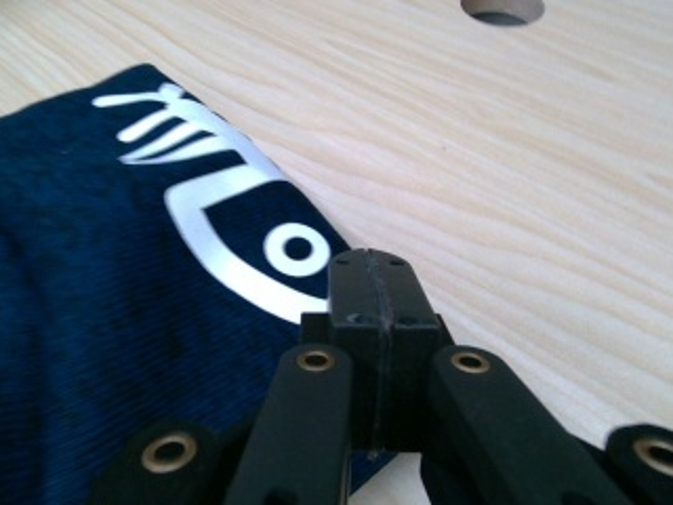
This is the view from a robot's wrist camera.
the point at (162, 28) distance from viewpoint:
11.5 inches.
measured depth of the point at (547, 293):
7.1 inches.
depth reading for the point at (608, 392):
6.3 inches.
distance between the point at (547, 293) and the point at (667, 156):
4.0 inches.
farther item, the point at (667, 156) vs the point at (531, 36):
The point at (531, 36).
